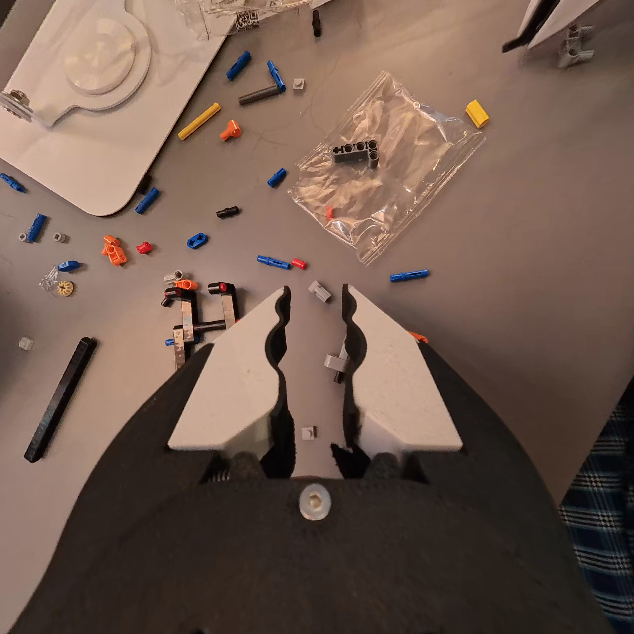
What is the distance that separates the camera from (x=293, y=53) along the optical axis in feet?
0.665

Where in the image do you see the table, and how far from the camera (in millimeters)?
[514, 240], 171 millimeters

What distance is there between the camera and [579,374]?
0.160 metres

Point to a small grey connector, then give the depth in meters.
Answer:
[319,291], 0.181 meters

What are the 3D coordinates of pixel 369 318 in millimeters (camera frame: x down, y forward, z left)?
(0, 106, -21)

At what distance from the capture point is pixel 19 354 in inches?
8.58

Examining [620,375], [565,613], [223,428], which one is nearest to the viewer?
[565,613]

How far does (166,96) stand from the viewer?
212 mm

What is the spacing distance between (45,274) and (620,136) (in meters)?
0.425

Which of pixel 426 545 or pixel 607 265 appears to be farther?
pixel 607 265

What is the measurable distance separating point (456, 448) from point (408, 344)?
0.037 m

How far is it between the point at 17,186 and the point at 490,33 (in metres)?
0.383

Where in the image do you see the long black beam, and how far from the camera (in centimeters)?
(60,399), 20.1 centimeters

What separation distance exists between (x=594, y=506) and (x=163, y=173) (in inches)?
14.74

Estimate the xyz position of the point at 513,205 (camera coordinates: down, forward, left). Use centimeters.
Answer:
(-7.2, 17.2, -12.7)

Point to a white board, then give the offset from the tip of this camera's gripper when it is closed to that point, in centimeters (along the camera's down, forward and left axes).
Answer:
(86,103), offset (-15.8, 6.5, 18.8)

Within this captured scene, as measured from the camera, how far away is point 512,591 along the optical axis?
0.129 feet

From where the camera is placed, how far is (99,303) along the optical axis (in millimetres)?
211

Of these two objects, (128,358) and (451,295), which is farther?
(128,358)

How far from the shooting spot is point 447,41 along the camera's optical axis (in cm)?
18.6

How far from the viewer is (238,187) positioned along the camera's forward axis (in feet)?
0.661
